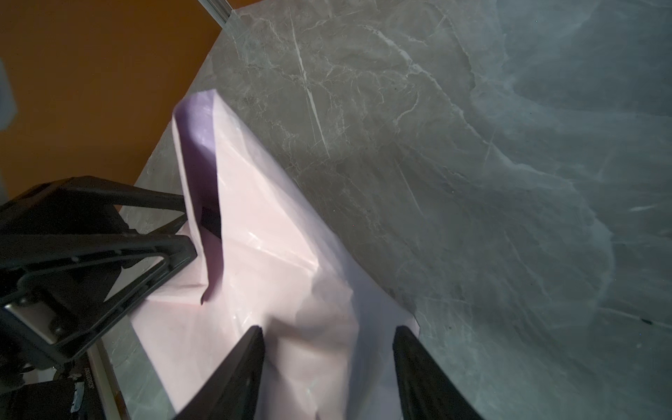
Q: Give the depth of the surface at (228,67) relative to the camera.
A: about 51.0 cm
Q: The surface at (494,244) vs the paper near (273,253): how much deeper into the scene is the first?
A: about 8.7 cm
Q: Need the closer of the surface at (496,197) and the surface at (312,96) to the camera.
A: the surface at (496,197)
